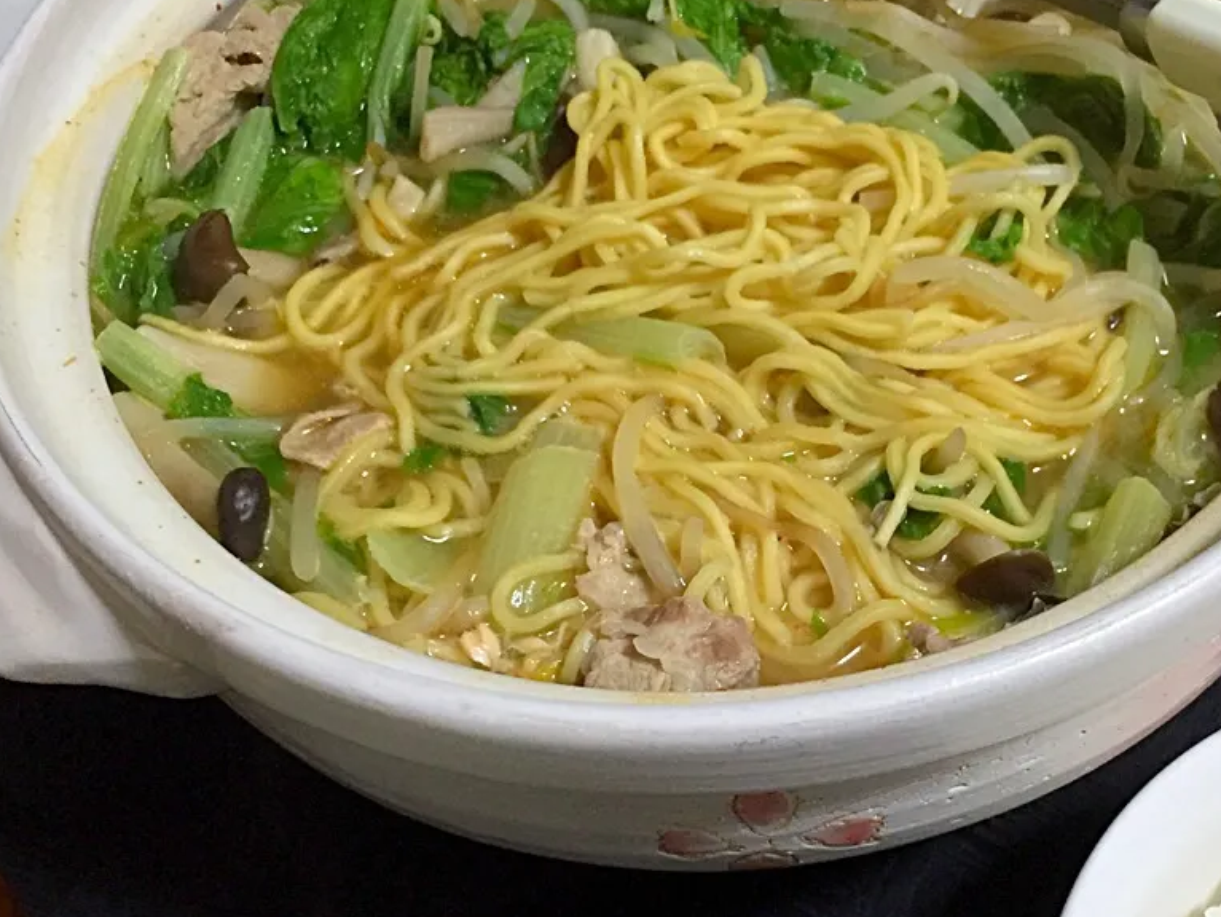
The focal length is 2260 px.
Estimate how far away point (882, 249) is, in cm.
45.2
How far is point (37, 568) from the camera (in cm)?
38.5
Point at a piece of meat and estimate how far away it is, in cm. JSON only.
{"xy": [673, 649], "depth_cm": 39.8}
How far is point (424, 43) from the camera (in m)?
0.484
